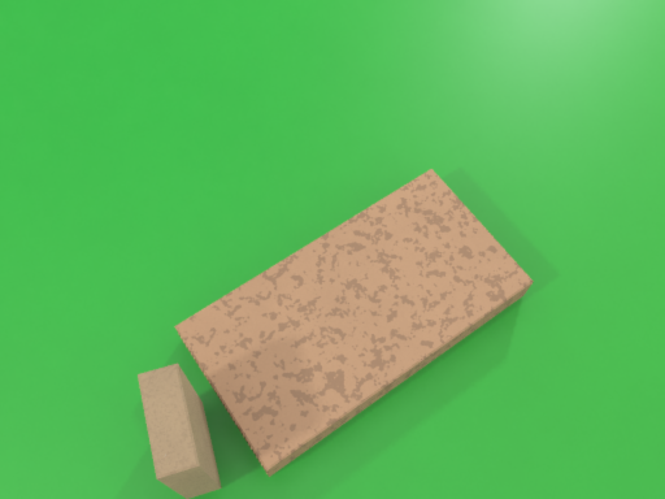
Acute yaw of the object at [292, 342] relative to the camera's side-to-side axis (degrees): 35
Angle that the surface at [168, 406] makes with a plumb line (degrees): 90
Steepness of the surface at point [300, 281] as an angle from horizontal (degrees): 0
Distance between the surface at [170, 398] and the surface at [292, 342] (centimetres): 6.8
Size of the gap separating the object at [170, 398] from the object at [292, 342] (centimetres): 0.7
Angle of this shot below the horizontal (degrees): 64
